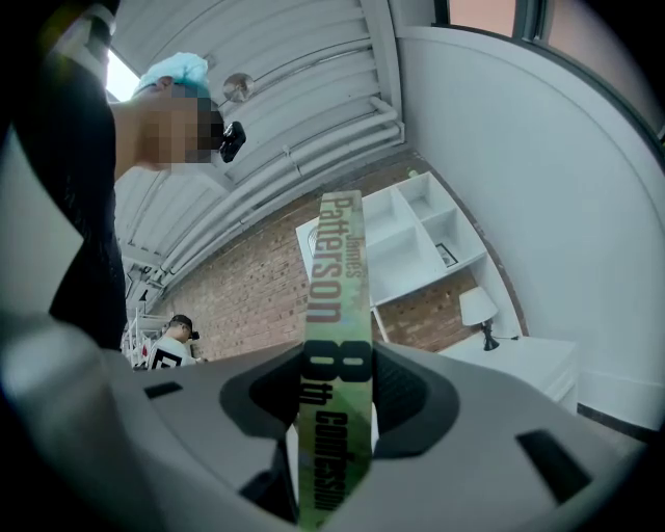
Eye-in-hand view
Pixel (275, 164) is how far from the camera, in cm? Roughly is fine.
~115 cm
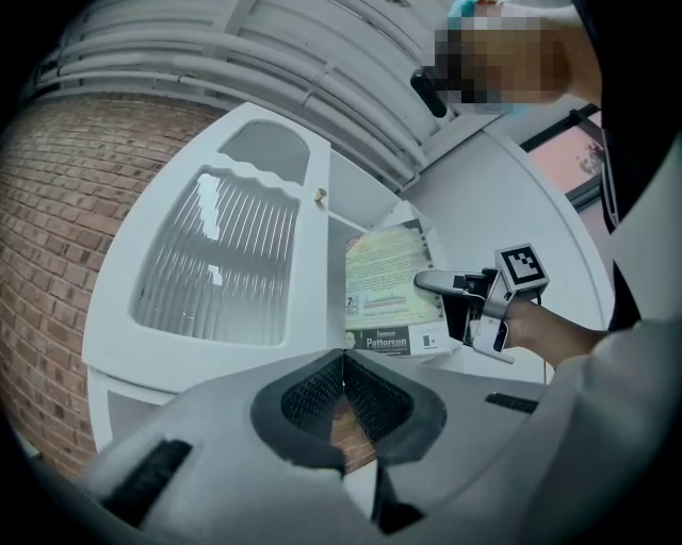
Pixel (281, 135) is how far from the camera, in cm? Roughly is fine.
~34 cm
